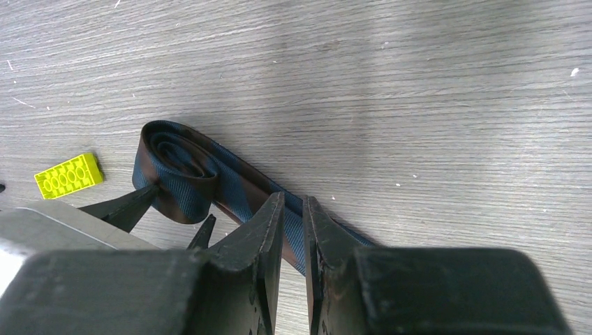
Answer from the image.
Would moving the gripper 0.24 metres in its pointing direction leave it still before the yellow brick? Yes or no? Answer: No
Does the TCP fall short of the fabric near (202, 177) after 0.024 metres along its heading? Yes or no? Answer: Yes
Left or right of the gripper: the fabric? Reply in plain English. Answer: Should be left.
